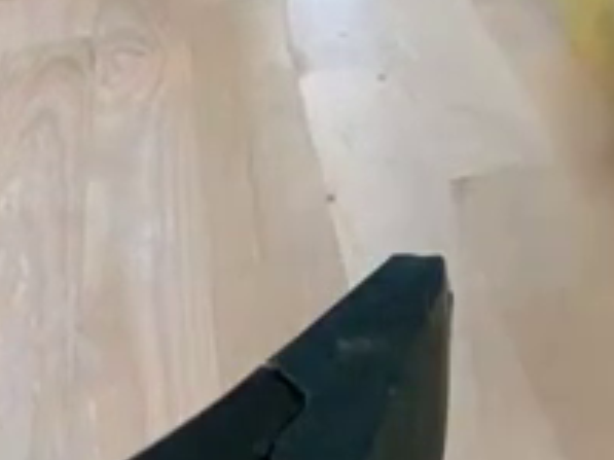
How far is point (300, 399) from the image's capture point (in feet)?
0.237

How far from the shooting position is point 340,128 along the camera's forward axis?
1.411 ft

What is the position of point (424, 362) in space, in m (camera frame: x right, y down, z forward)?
(0.010, 0.011, 0.084)

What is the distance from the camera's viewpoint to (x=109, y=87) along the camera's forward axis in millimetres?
489

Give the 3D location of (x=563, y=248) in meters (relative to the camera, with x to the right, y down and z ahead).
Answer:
(0.092, 0.007, 0.353)

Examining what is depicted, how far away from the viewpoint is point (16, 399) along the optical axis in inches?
13.79

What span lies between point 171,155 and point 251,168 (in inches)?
1.54

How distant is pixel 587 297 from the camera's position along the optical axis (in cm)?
33.3

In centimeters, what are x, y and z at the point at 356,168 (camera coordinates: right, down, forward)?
(2.1, -2.5, 40.8)

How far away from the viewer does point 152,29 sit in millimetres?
525

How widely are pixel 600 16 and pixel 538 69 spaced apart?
5.1cm

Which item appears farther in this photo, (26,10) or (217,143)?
(26,10)

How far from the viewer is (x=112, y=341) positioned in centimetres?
36.1

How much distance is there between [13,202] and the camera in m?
0.431

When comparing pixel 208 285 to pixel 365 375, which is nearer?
pixel 365 375

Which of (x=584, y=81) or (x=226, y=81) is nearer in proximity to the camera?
(x=584, y=81)

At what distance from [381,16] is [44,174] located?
0.572 ft

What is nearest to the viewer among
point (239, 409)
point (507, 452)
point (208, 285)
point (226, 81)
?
point (239, 409)

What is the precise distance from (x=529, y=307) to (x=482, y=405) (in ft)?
0.141

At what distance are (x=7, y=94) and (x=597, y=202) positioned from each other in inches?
11.28

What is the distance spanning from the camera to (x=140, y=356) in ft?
1.159

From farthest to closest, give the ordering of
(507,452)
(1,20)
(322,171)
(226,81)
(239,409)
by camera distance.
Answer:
(1,20), (226,81), (322,171), (507,452), (239,409)

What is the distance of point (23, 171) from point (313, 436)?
400 mm
